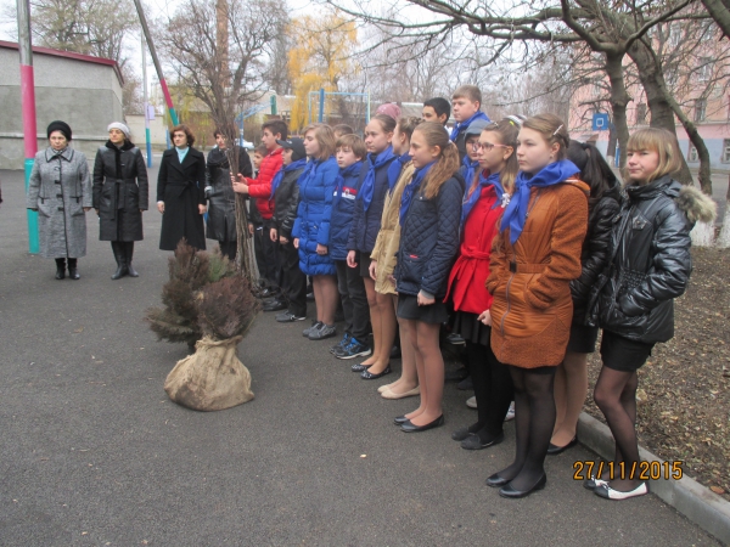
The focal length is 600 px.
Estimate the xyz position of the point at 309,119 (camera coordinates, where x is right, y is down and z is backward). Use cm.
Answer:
(-280, -779, -3017)

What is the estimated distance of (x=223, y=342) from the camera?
4125mm

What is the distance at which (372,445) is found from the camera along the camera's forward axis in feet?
11.9

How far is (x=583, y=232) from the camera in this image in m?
2.81

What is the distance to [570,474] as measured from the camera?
3.34m

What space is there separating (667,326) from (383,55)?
7330 mm

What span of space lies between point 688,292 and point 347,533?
17.9 feet

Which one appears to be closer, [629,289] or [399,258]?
[629,289]

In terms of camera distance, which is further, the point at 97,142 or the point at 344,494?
the point at 97,142

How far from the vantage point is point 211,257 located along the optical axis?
514cm

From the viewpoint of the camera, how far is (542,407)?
9.88 ft

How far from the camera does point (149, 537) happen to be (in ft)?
8.95

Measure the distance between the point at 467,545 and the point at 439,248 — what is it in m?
1.61

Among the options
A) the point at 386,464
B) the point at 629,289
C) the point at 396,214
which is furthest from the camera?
the point at 396,214

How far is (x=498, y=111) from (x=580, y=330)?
110 ft

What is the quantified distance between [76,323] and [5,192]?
1084 centimetres

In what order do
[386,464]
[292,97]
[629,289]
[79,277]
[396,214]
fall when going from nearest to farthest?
[629,289] < [386,464] < [396,214] < [79,277] < [292,97]

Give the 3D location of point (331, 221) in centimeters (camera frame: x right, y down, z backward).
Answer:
(-29, -45, -524)

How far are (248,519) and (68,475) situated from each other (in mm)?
1101

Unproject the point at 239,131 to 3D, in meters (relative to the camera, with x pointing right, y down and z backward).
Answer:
(-1.40, -1.57, -6.60)

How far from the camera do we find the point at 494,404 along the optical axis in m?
3.56

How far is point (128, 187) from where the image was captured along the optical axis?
7367 mm

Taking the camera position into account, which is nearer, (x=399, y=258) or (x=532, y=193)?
(x=532, y=193)
